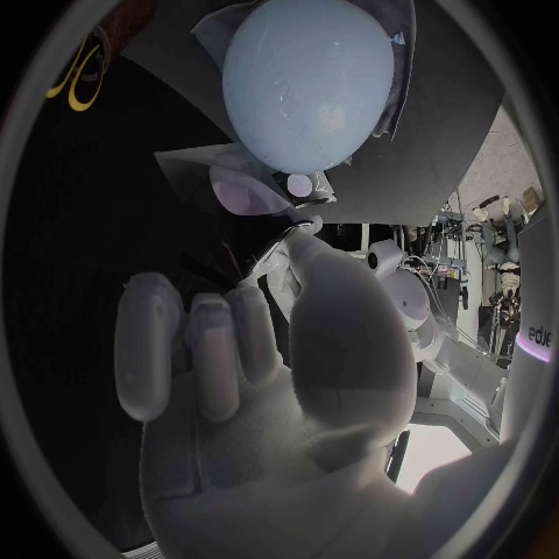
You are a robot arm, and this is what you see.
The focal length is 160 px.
The range from the camera to pixel (292, 153) is 12.5 cm.
The range from the camera to pixel (287, 185) is 47.5 cm.
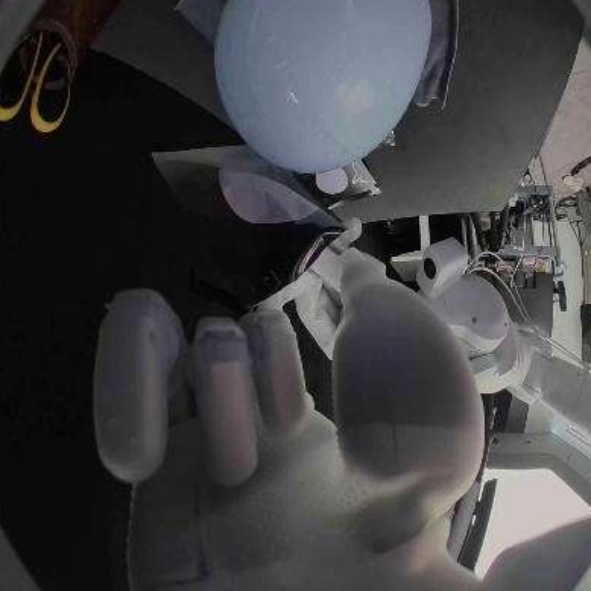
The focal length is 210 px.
The range from the camera to pixel (412, 163) is 39.1 cm.
The range from the camera to pixel (292, 73) is 8.3 cm.
